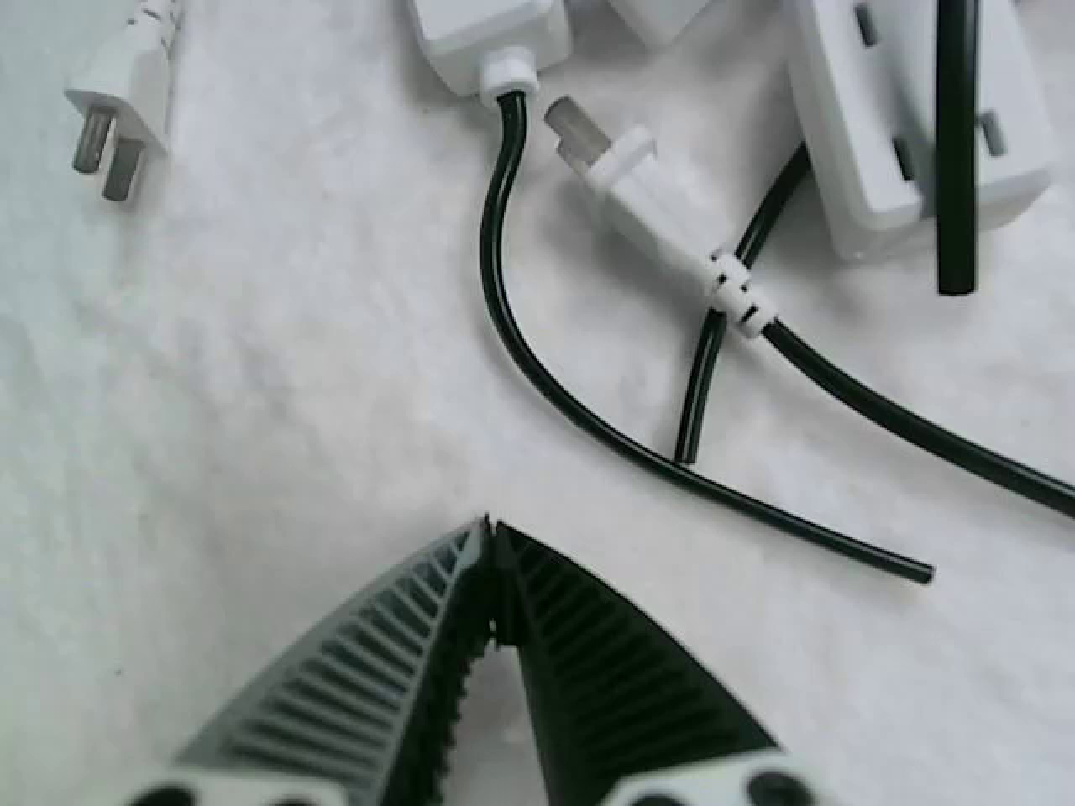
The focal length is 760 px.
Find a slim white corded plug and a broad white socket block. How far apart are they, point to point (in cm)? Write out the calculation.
Slim white corded plug: pixel (635, 197), depth ≈ 12.6 cm
Broad white socket block: pixel (864, 54), depth ≈ 10.9 cm
Difference across the image ≈ 3.4 cm
Depth difference = 12.6 − 10.9 = 1.7 cm
Straight-line distance = √(difference across the image² + depth difference²) = √(3.4² + 1.7²) = 3.8 cm
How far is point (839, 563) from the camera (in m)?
0.119
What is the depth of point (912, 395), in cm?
11.8
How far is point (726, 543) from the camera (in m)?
0.124
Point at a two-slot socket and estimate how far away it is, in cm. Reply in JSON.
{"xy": [991, 133], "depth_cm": 10.3}
